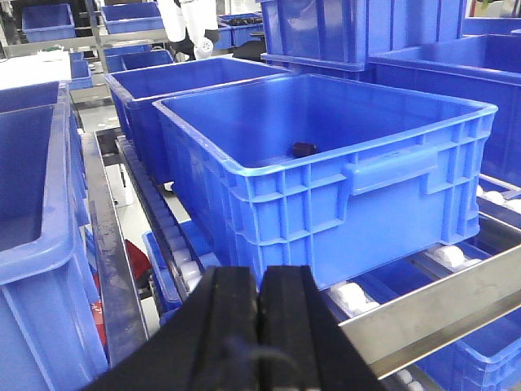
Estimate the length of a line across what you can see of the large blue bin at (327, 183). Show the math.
Physical size ≈ 43.4 cm
Opposite edges: (170, 164), (476, 201)
Apparent size = √((476 - 170)² + (201 - 164)²) = 308 px
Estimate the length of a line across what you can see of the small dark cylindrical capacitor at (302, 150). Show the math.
Physical size ≈ 4.9 cm
Opposite edges: (291, 150), (316, 150)
Apparent size = 316 - 291 = 25 px
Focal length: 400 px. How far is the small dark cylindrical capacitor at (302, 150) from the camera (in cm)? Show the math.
Depth = focal length × physical size / apparent size = 400 × 4.9 / 25 = 78.4 cm
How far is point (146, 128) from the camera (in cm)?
68.7
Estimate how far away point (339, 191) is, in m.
0.391
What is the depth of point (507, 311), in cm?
47.0
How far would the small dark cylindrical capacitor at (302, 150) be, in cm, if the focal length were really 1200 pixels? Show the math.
Depth = focal length × physical size / apparent size = 1200 × 4.9 / 25 = 235.2 cm
